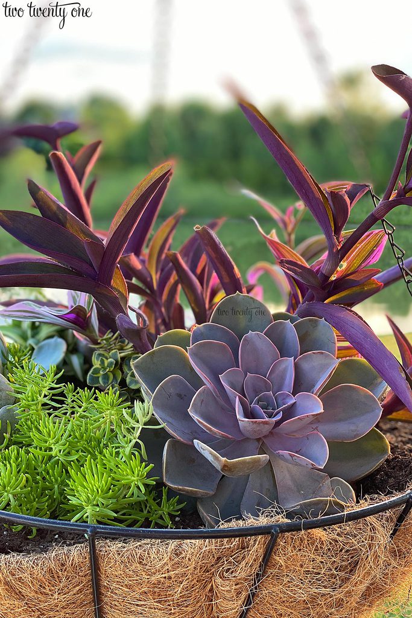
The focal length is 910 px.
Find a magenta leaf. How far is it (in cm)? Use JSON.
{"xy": [129, 220], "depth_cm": 55.8}
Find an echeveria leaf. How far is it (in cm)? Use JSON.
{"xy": [234, 458], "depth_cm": 54.6}
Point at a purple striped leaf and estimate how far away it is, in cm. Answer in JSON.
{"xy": [294, 172], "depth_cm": 55.8}
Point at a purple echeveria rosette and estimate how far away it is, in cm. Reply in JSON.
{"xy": [263, 412], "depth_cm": 53.7}
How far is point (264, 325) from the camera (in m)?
0.583
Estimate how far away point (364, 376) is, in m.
0.583
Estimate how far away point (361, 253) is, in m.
0.618
